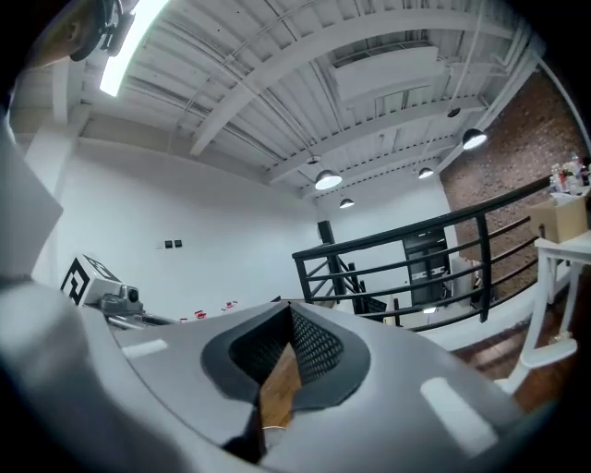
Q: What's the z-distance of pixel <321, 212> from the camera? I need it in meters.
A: Roughly 6.309 meters.
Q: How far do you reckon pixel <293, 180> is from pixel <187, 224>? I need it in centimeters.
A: It's about 333.7 centimeters.
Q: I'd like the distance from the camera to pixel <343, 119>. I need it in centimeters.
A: The depth is 206.6 centimeters.
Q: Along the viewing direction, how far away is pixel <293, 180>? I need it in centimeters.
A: 420.9 centimeters or so.
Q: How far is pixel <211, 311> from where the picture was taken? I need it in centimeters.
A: The camera is 158.1 centimeters from pixel <211, 311>.
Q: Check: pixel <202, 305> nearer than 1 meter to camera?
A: no
